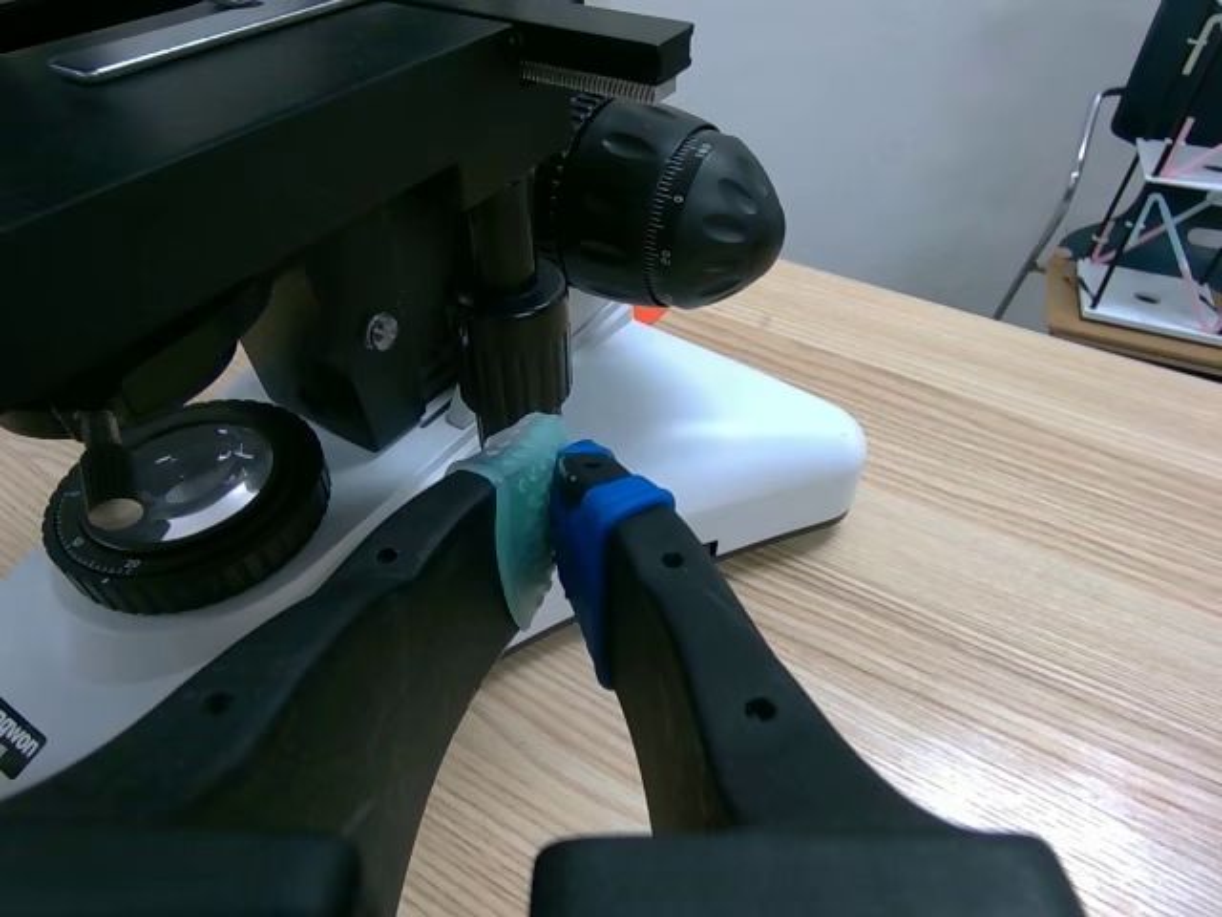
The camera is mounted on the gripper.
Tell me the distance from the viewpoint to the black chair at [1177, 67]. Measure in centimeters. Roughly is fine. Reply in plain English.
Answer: I'd estimate 82 centimeters.
